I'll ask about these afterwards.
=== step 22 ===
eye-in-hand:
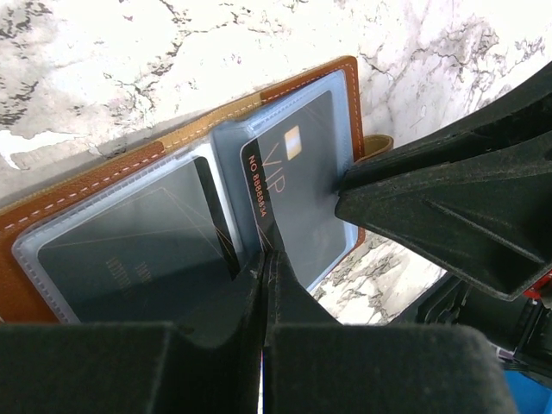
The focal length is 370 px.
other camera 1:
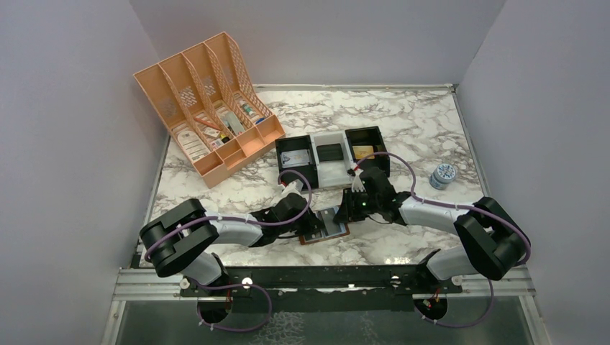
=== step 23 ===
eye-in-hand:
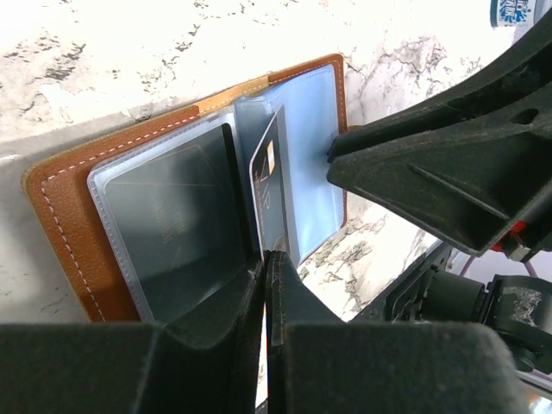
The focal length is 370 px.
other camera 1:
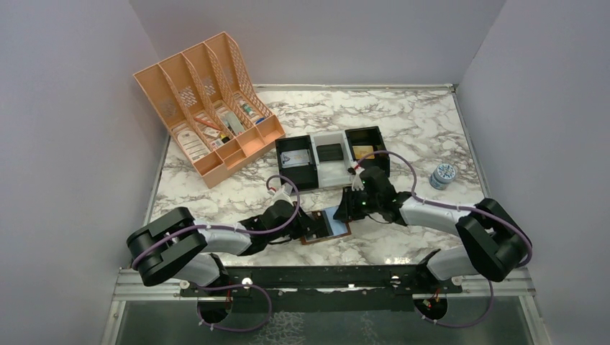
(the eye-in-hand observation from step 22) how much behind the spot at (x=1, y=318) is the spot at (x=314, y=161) Approximately 0.065 metres
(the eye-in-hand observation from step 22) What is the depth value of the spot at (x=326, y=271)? Approximately 0.185 metres
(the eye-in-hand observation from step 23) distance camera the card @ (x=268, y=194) Approximately 0.152 metres
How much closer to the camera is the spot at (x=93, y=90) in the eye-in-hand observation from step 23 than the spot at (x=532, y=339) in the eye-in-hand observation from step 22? 0.218 metres
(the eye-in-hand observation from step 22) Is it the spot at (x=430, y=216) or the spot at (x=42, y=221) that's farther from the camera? The spot at (x=430, y=216)
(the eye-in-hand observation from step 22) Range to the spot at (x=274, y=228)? Approximately 0.145 metres
